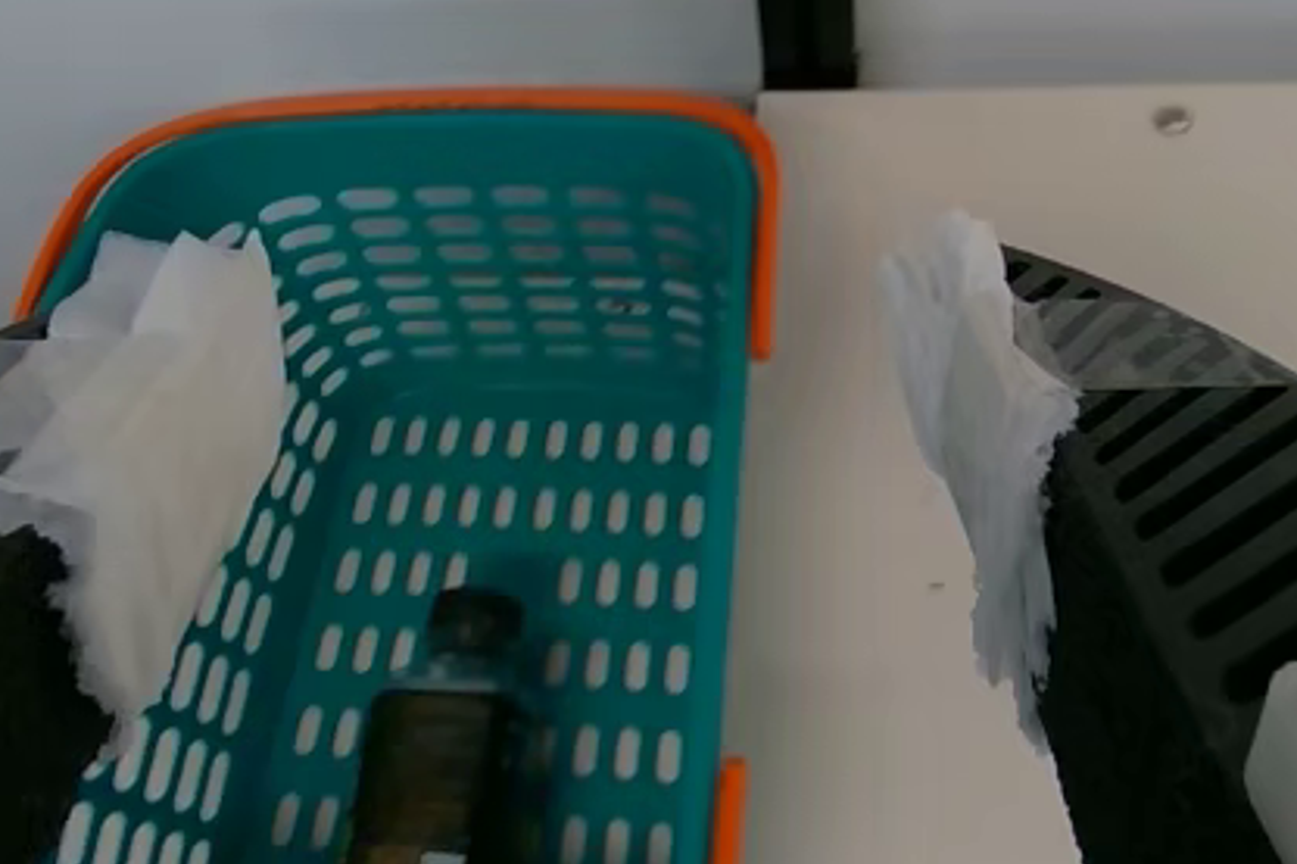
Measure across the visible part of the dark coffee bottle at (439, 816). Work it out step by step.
Physical span ≈ 6.7 cm
Opposite edges: (357, 800), (522, 832)
Apparent span = √((522 - 357)² + (832 - 800)²) = 168 px
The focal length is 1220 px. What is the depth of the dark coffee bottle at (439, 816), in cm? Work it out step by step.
Distance from the camera = focal length · physical span / apparent span = 1220 · 6.7 / 168 = 48.7 cm
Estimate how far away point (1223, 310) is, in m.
0.451
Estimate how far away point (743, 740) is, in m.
0.392
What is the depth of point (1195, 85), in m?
0.512
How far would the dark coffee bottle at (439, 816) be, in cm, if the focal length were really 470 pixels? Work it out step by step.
Distance from the camera = focal length · physical span / apparent span = 470 · 6.7 / 168 = 18.7 cm
